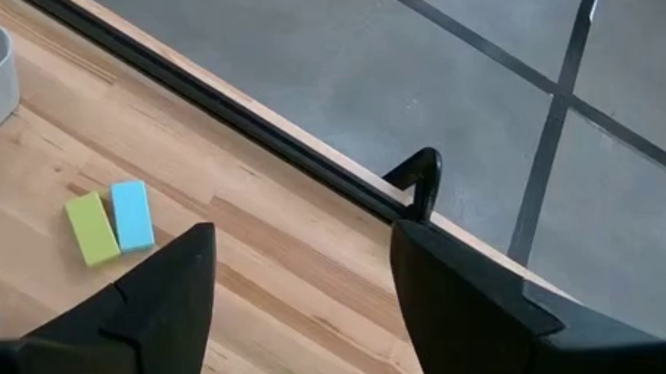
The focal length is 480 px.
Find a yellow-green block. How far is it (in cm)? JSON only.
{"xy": [83, 208], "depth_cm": 41.7}
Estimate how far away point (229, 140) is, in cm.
49.3
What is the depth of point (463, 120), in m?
1.696
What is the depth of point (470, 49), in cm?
184.0
